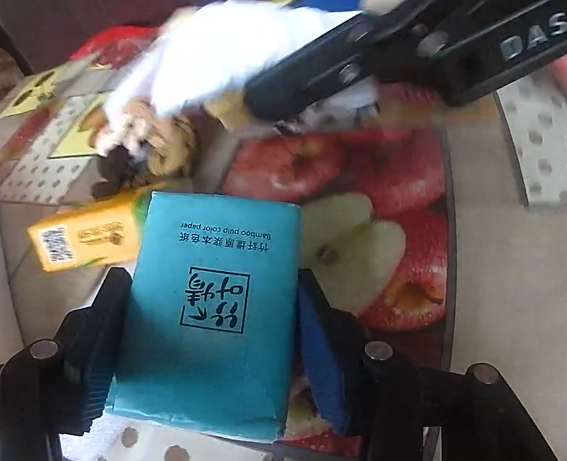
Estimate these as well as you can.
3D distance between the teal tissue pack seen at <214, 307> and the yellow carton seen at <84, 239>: 81 mm
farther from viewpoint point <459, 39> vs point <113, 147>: point <113, 147>
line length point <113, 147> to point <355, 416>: 166 mm
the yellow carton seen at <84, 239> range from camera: 145 mm
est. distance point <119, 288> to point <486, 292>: 124 mm
